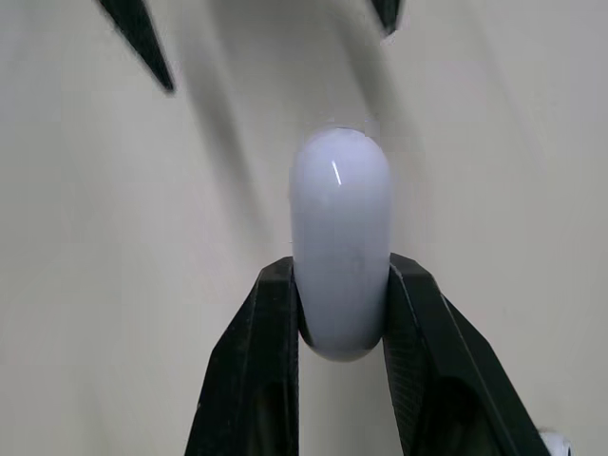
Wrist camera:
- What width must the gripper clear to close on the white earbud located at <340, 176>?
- 1.9 cm.
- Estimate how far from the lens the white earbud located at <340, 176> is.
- 7.0 cm.
